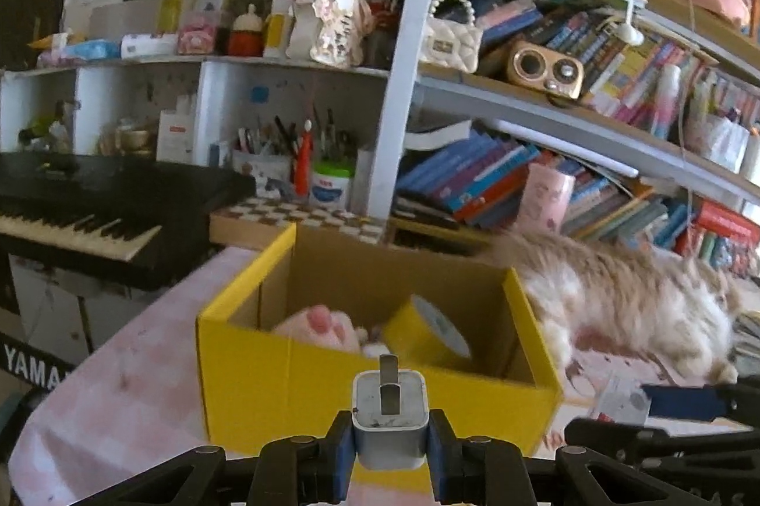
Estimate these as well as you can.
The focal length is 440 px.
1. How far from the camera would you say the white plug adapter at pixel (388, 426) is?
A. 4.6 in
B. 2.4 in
A
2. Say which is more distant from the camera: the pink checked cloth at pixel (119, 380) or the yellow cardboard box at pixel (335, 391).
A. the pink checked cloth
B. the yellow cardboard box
A
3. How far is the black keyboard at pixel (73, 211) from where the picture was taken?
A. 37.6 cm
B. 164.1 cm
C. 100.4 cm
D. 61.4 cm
D
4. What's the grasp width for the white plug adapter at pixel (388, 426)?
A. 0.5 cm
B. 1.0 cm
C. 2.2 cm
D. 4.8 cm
C
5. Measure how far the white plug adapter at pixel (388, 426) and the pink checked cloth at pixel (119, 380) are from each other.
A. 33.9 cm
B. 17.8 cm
A
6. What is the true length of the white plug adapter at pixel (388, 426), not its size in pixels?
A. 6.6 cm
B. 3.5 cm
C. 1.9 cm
B
